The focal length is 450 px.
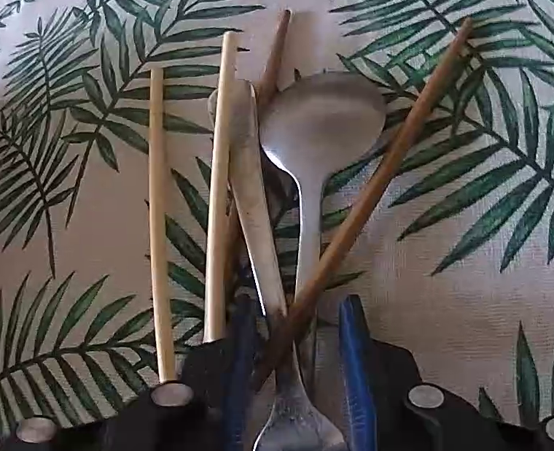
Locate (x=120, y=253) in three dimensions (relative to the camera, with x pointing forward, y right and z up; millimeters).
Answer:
(162, -59, -11)

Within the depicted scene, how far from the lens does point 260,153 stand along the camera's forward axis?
0.495ft

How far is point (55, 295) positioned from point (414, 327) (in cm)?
13.6

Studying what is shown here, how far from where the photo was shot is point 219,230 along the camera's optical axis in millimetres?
142

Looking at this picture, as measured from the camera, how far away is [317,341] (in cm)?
13.0

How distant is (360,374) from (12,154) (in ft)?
0.674

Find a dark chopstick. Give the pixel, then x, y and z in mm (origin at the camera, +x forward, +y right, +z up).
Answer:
[397,153], at (139, 39, 23)

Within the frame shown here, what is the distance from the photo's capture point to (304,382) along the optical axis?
122mm

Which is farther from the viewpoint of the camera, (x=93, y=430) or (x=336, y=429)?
(x=336, y=429)

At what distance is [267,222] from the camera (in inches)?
5.53

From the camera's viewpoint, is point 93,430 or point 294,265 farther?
point 294,265

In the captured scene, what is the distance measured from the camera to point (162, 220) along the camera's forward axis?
0.526 ft

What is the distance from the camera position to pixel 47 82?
217 mm

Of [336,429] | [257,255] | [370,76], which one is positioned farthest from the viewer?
[370,76]

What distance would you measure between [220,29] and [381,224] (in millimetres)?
116

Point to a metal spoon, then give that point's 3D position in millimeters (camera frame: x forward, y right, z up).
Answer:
(324, 124), at (145, 16, 33)

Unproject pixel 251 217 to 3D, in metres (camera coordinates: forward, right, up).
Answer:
(0.140, -0.008, 0.003)

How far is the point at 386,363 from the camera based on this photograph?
92mm

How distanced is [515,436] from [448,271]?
0.063 metres
